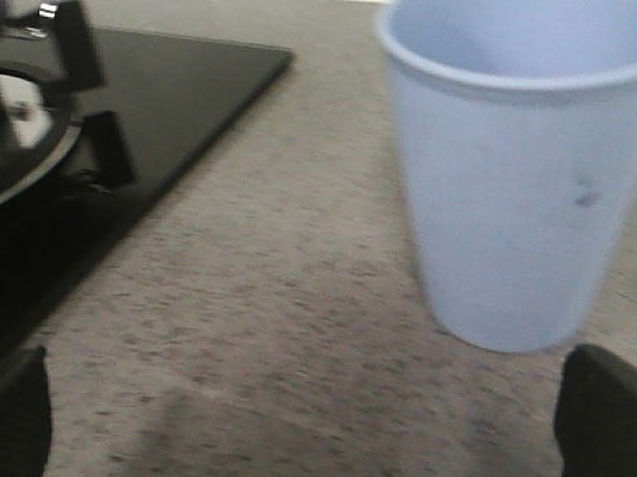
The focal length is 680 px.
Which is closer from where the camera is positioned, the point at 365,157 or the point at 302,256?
the point at 302,256

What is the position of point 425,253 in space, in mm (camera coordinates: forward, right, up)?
(221, 34, -5)

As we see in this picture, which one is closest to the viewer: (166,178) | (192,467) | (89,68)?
(192,467)

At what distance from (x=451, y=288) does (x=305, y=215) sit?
0.102 m

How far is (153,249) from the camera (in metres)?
0.295

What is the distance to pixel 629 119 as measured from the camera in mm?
164

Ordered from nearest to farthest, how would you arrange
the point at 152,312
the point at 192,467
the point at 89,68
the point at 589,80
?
the point at 589,80 → the point at 192,467 → the point at 152,312 → the point at 89,68

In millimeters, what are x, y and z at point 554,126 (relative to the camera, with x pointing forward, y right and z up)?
(162, 56, 26)

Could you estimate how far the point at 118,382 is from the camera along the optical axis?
0.239 meters

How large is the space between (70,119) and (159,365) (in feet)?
0.583

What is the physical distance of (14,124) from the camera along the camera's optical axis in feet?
1.172

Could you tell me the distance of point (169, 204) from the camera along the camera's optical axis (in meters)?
0.320

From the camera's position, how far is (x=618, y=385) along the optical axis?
0.302 ft

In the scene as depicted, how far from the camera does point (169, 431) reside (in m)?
0.222

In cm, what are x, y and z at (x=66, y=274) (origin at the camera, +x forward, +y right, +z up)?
(27.6, -10.1, -1.4)

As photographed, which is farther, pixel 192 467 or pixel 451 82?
pixel 192 467

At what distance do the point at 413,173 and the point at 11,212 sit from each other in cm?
20.2

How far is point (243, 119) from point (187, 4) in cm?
19.2

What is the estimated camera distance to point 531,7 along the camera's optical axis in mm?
218

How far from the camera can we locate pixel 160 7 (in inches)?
20.46

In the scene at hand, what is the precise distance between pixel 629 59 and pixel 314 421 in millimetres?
145

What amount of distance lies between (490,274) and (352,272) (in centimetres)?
7.8

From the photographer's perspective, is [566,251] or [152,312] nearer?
[566,251]
